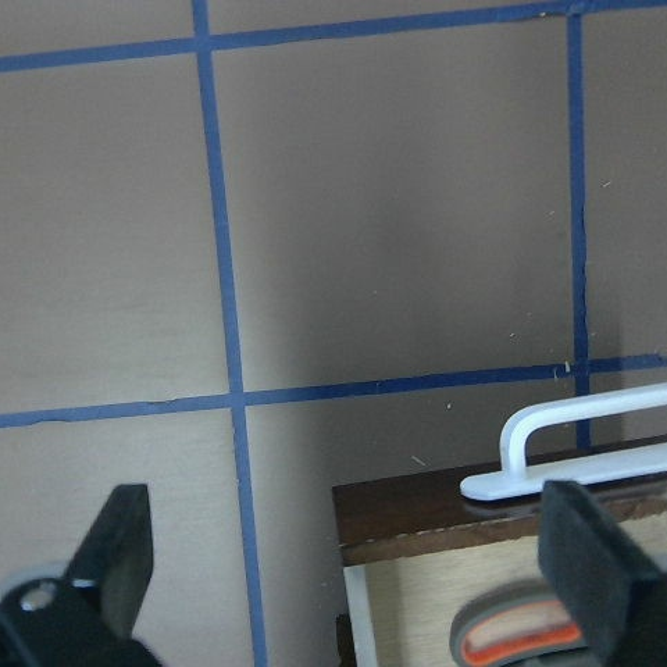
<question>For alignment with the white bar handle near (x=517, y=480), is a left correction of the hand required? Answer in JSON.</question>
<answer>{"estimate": false}</answer>
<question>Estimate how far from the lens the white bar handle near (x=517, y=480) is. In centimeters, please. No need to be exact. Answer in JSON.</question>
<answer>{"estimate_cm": 29}</answer>
